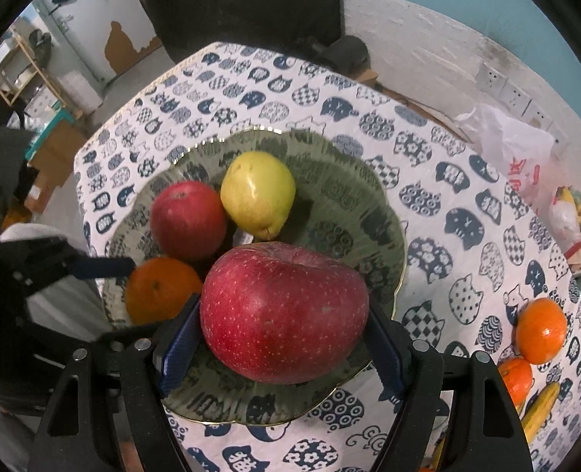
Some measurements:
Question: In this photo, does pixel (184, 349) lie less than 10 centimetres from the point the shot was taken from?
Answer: yes

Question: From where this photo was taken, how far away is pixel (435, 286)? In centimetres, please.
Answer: 15.5 centimetres

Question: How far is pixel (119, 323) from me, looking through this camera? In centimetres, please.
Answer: 16.0 centimetres

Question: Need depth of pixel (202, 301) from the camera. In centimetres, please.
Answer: 8.9 centimetres

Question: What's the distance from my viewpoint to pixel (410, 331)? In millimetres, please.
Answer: 146 millimetres

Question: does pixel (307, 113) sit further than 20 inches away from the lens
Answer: no

